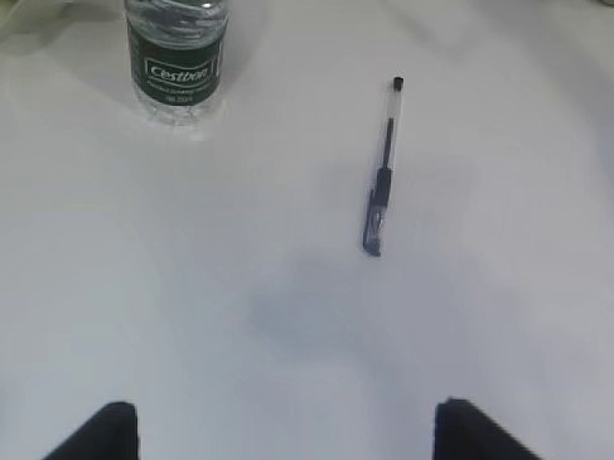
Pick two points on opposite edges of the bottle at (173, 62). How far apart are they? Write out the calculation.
Physical size ~ 5.5 cm
Edges: (131, 62), (221, 62)
Size in pixels = 221 - 131 = 90 px
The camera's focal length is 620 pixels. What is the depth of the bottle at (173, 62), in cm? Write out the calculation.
Distance = focal length * physical size / size in pixels = 620 * 5.5 / 90 = 37.9 cm
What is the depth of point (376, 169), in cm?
44.4
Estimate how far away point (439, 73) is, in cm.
48.4
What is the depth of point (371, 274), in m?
0.413
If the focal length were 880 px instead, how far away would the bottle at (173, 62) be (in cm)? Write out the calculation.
Distance = focal length * physical size / size in pixels = 880 * 5.5 / 90 = 53.8 cm
